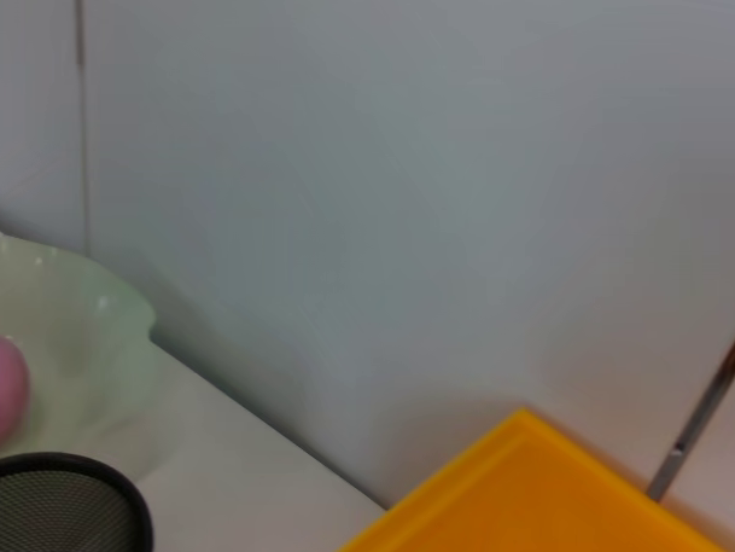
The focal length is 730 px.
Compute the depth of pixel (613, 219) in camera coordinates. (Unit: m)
Close to 0.277 metres.
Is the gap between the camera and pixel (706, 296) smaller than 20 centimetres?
Nope.
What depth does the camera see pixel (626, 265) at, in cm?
Its depth is about 27.9 centimetres.
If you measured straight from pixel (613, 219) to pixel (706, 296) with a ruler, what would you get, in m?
I get 0.043 metres.
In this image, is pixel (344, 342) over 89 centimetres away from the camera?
Nope.
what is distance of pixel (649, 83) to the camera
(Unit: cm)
I'd say 25.2 centimetres.
